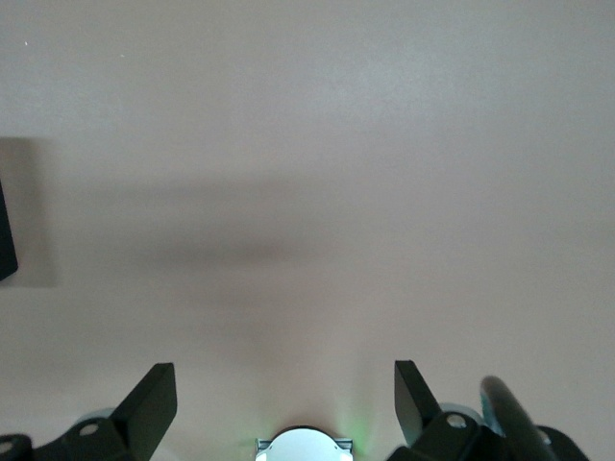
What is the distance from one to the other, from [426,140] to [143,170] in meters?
0.436

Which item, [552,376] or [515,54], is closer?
[515,54]

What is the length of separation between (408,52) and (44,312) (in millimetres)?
740

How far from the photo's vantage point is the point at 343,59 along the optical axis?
527mm

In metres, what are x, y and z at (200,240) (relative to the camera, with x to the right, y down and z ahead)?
(-0.179, 0.014, 0.608)

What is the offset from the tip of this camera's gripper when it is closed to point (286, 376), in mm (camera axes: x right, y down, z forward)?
(-31, 205, 514)

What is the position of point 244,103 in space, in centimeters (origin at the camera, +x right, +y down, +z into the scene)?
(-9.6, -19.0, 54.7)

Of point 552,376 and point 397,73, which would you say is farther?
point 552,376

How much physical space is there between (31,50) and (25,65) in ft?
0.080

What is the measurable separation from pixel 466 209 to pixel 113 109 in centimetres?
56.1

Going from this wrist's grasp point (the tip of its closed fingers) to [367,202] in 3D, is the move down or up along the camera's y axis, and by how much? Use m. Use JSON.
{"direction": "up", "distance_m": 0.107}

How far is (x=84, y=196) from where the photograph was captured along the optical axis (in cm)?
59.2

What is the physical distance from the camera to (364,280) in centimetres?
62.0

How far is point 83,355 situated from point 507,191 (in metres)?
0.786

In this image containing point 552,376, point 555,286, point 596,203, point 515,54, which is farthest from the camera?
point 552,376

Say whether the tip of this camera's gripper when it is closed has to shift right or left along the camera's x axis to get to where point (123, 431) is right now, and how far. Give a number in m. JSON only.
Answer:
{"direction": "left", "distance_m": 0.046}

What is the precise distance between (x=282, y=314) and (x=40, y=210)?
1.414 feet

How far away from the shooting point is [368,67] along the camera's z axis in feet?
1.734

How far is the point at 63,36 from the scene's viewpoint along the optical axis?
52.7cm

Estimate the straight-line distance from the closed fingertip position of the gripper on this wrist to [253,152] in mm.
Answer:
448

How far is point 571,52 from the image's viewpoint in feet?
1.692

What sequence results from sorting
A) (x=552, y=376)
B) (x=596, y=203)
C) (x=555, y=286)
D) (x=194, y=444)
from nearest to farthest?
(x=596, y=203) < (x=555, y=286) < (x=552, y=376) < (x=194, y=444)

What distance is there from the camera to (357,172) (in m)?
0.571

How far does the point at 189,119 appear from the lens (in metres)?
0.555

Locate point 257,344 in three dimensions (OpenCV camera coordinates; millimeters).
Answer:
(-94, 200, 660)

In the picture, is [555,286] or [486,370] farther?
[486,370]

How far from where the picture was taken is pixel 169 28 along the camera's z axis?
521 mm
